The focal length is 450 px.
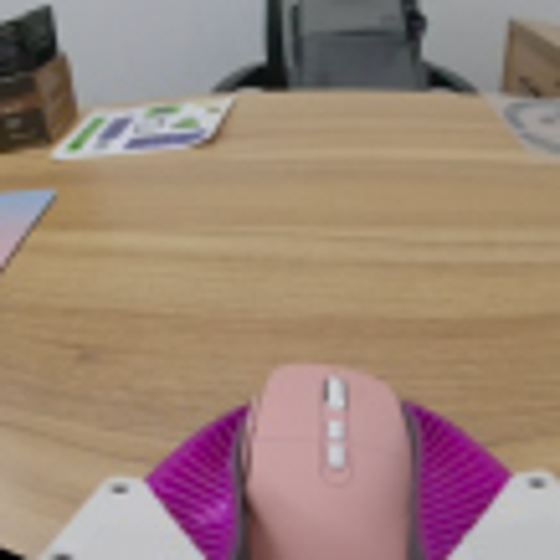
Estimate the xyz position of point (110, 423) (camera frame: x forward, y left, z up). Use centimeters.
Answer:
(21.2, 8.8, -7.5)

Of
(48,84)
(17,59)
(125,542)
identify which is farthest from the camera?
(48,84)

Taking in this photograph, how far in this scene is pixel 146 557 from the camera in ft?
0.240

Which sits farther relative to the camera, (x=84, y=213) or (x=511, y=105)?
(x=511, y=105)

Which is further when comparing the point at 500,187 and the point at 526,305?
the point at 500,187

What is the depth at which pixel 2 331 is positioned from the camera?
0.262 metres

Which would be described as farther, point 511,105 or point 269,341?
point 511,105

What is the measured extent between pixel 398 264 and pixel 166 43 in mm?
1612

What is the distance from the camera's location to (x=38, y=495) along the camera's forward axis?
0.178 metres

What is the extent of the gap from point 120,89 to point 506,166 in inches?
67.06

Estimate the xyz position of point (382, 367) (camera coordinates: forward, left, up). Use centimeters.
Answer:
(22.6, -5.2, -4.6)

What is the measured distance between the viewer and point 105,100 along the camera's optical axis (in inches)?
66.72

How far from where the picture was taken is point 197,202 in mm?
358

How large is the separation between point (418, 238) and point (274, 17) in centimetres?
102.9

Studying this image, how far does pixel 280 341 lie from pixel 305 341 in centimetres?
1.4

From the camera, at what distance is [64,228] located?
1.139 feet

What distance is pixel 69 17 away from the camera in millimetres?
1461

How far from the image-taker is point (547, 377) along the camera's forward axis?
20.5 cm

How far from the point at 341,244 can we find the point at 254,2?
1462mm

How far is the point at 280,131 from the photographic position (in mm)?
451

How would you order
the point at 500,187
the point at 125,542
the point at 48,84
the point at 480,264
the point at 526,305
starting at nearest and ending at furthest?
the point at 125,542 < the point at 526,305 < the point at 480,264 < the point at 500,187 < the point at 48,84

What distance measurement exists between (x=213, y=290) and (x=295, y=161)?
17.1cm

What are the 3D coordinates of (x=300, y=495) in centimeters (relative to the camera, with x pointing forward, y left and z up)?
(10.7, -0.4, -5.6)
